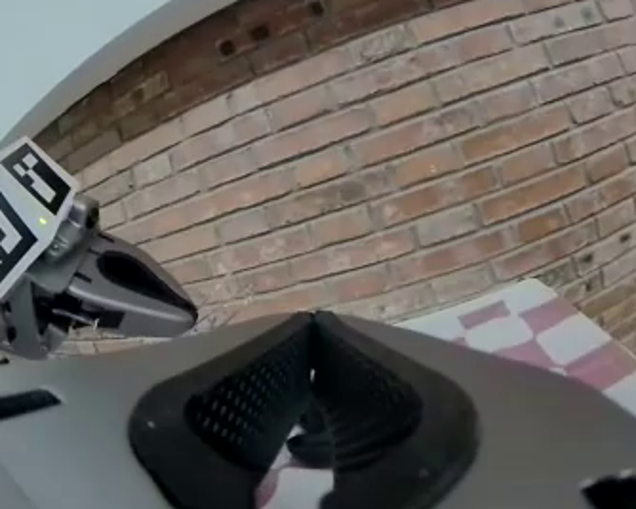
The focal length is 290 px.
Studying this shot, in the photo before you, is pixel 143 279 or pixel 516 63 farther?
pixel 516 63

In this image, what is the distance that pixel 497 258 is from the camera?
1.638 ft

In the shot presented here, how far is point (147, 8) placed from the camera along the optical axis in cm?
32.2

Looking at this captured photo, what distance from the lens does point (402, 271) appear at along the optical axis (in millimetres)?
539

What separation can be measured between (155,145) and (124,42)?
0.226m

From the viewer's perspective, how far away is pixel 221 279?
2.022 feet

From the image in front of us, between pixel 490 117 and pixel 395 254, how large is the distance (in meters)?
0.303

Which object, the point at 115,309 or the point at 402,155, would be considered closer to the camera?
the point at 115,309

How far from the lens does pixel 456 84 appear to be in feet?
1.348

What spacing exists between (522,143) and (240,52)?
0.562 metres

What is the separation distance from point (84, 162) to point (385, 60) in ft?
2.513

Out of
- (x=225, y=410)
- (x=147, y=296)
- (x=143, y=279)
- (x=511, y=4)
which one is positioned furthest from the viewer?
(x=511, y=4)

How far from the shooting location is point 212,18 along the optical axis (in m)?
0.433

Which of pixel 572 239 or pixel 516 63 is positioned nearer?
pixel 516 63

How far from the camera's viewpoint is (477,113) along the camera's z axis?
421 millimetres

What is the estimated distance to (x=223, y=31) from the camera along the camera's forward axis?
44.0cm

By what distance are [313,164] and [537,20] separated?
20.48 inches

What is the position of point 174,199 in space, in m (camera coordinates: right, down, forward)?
(-0.312, -0.108, 0.578)

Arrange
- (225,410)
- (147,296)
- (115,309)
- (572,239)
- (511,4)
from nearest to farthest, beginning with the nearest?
(225,410), (115,309), (147,296), (511,4), (572,239)

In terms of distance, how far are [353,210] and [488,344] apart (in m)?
0.311

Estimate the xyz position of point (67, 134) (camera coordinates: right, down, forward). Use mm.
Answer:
(-687, -280, 588)

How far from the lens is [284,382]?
92 millimetres

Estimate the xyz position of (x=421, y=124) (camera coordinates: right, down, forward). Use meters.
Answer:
(0.183, -0.217, 0.445)
